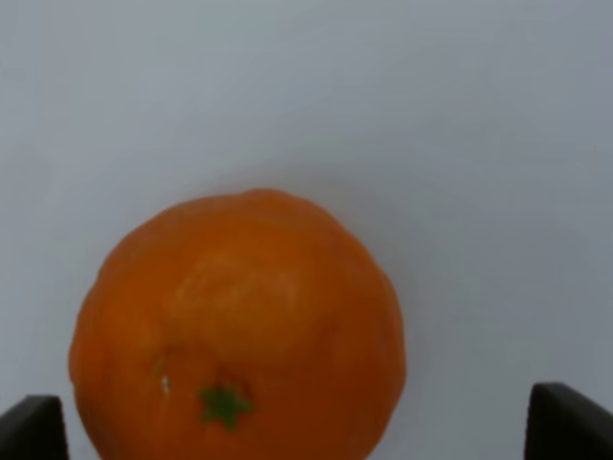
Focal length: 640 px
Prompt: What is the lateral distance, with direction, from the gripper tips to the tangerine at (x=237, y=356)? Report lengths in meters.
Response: 0.011 metres left

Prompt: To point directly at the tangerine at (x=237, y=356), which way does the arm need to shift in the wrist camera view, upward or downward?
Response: up

